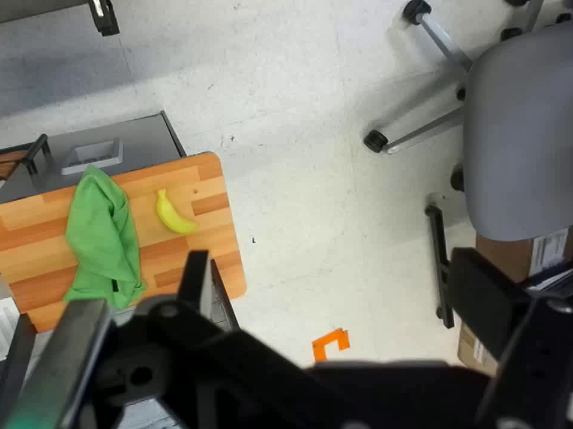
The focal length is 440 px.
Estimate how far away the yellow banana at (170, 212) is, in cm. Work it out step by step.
True span ≈ 8.4 cm
Opposite edges: (156, 197), (190, 234)
Apparent span = √((190 - 156)² + (234 - 197)²) = 50 px
Depth = focal length × true span / apparent span = 440 × 8.4 / 50 = 73.9 cm
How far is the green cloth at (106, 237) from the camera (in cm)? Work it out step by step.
True span ≈ 11.0 cm
Opposite edges: (65, 236), (137, 238)
Apparent span = √((137 - 65)² + (238 - 236)²) = 72 px
Depth = focal length × true span / apparent span = 440 × 11.0 / 72 = 67.2 cm
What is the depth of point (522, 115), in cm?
98.0
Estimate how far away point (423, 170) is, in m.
1.491
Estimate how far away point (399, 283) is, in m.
1.658
